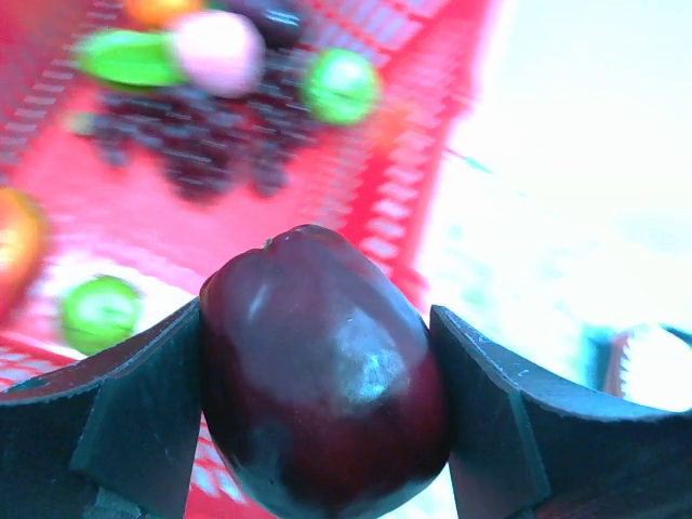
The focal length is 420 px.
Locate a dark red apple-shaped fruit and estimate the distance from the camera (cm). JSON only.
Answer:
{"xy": [324, 378], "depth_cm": 10.0}

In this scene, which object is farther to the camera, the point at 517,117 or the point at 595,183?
the point at 595,183

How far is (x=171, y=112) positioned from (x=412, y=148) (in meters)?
0.23

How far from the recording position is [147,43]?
39.2 centimetres

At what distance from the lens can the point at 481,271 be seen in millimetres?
596

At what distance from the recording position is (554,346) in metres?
0.63

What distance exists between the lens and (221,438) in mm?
78

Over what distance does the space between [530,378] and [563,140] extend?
52.8 cm

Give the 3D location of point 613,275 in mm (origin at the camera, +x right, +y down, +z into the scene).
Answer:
(428, 21, 667)

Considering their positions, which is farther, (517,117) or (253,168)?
(517,117)

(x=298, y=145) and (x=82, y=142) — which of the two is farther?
(x=298, y=145)

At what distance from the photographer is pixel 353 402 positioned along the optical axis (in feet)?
0.32

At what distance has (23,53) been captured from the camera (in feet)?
1.15

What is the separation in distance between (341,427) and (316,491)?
0.64 inches

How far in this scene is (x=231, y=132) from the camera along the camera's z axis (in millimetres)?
410

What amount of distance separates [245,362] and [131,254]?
1.158 feet

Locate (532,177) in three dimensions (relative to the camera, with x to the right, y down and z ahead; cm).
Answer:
(27.5, -12.4, 61.7)

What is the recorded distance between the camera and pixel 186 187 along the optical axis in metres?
0.41
